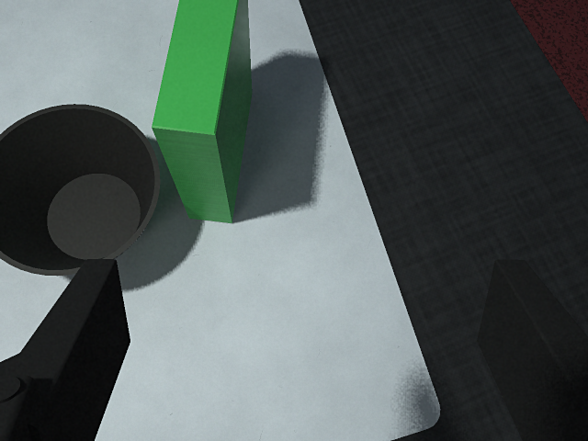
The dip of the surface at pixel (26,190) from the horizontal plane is 69 degrees.
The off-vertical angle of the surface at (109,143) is 21 degrees.
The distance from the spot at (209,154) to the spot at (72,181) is 156 mm.
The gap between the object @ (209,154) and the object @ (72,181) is 10 mm.
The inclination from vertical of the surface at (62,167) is 21 degrees.
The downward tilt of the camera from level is 71 degrees.
